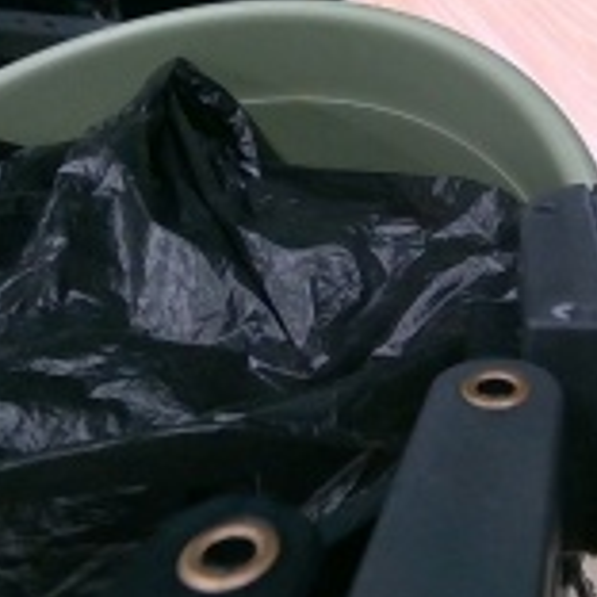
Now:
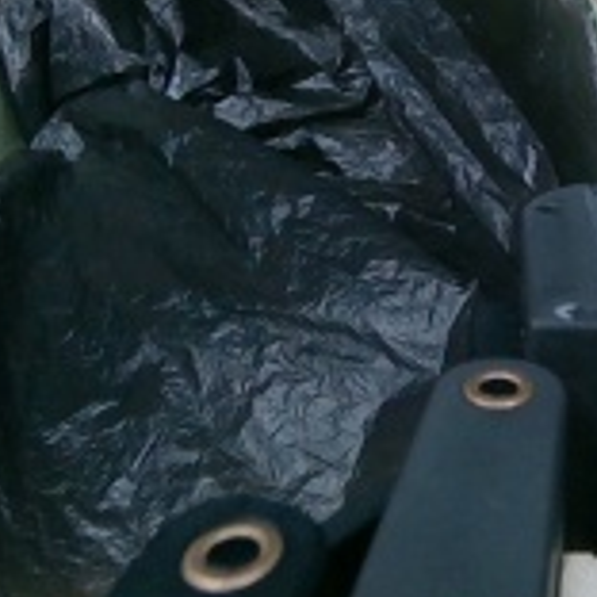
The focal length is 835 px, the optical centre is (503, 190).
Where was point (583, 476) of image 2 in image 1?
on the gripper
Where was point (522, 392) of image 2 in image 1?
on the gripper
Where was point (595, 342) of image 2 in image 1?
on the gripper
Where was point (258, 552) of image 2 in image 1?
on the gripper
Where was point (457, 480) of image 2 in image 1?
on the gripper
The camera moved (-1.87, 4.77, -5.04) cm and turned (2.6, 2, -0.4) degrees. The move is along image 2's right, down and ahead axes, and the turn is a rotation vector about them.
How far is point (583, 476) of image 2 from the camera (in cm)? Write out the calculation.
Match in image 1: it moves with the camera, so can't triangulate
Depth ≈ 7.9 cm
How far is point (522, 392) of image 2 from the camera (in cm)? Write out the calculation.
Match in image 1: it moves with the camera, so can't triangulate
Depth ≈ 7.0 cm
